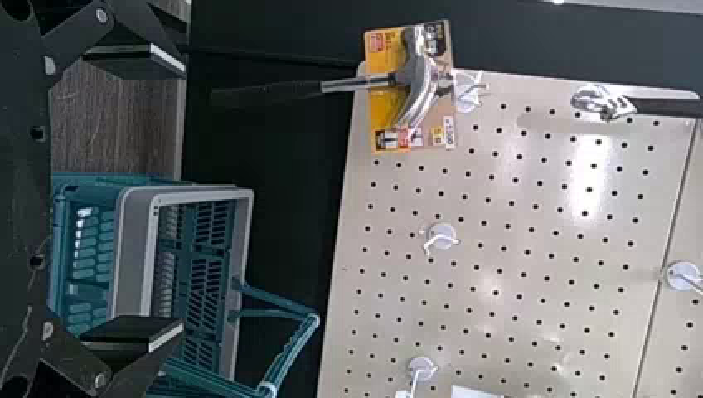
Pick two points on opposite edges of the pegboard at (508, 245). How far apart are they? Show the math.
Physical span ≈ 39.5 cm
Edges: (338, 224), (661, 265)
Span in pixels = sqrt((661 - 338)^2 + (265 - 224)^2) = 326 px
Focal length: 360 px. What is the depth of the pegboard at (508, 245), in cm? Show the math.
Distance from the camera = focal length * physical span / span in pixels = 360 * 39.5 / 326 = 43.6 cm
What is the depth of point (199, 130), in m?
0.523
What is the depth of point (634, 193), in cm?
42.4
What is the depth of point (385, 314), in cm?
48.0
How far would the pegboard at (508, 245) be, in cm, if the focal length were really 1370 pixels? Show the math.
Distance from the camera = focal length * physical span / span in pixels = 1370 * 39.5 / 326 = 166.0 cm
